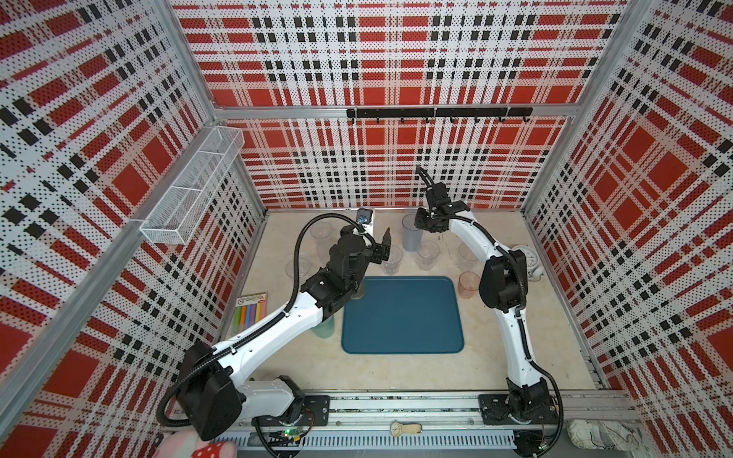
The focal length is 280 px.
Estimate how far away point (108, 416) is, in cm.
57.6
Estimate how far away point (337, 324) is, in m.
0.900
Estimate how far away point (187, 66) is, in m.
0.790
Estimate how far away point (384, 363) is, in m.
0.836
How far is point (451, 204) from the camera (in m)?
0.780
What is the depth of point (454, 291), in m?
0.972
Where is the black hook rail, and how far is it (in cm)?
(500, 112), 90.3 cm
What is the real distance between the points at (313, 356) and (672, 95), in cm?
112.9
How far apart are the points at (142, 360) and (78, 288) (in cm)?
24.1
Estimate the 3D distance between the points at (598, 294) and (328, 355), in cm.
85.5
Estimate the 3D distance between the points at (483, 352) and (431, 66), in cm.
87.3
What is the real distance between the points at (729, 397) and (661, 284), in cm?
23.7
